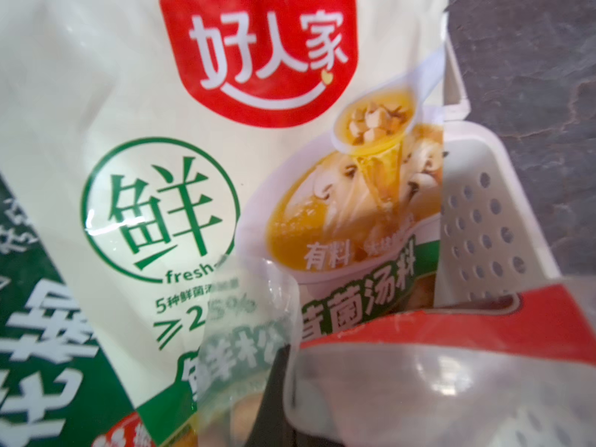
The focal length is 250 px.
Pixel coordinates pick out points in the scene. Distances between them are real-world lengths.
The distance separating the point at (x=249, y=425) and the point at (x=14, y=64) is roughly 129 millimetres.
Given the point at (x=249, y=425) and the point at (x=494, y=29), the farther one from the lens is the point at (x=494, y=29).
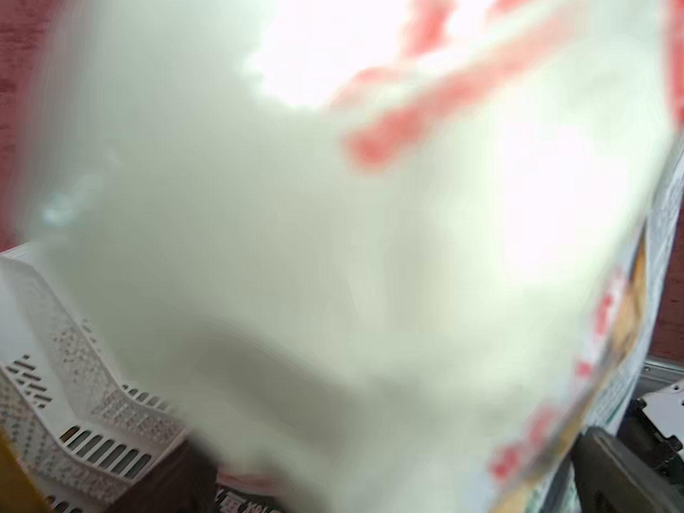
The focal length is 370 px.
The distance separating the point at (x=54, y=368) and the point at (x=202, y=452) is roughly 648 millimetres.
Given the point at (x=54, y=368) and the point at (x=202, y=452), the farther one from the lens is the point at (x=54, y=368).
